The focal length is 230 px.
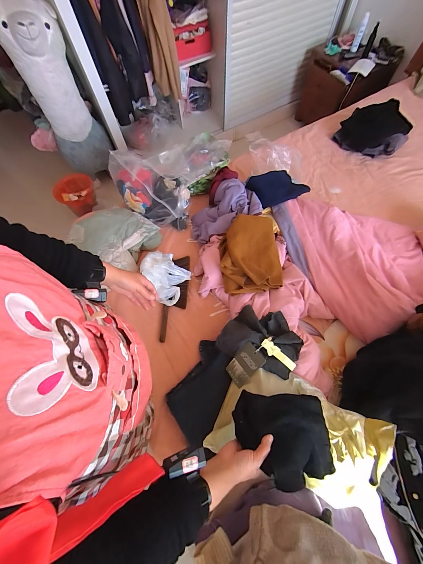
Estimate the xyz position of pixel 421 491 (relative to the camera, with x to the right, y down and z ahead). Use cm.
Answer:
(50.8, 51.0, 52.6)

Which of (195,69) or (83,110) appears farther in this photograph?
(195,69)

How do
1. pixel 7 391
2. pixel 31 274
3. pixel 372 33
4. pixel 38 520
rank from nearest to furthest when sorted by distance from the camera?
pixel 38 520 → pixel 7 391 → pixel 31 274 → pixel 372 33

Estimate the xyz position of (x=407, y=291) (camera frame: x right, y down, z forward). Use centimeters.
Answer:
(67.5, 3.9, 79.0)

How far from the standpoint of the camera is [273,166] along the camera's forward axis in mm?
1166

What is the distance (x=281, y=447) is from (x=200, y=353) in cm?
40.2

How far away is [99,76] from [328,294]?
1536 mm

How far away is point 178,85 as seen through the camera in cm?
154.4

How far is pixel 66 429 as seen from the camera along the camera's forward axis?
0.692 feet

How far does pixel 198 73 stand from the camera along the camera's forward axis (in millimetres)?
1803

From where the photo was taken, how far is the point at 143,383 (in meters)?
0.47

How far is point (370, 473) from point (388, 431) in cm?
11.5

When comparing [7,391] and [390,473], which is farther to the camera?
[390,473]

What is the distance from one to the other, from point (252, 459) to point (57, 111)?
171.6 centimetres

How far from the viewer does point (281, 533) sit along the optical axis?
14.00 inches

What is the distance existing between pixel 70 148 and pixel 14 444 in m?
1.79

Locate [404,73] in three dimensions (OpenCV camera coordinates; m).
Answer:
(1.303, -1.396, 1.637)

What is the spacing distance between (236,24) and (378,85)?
1.03 m

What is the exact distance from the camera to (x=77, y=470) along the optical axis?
215mm

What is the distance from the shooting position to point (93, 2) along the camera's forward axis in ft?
3.56

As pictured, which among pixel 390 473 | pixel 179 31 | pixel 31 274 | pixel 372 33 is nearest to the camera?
pixel 31 274

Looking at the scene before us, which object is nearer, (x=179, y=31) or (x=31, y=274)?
(x=31, y=274)

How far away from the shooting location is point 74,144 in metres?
1.46
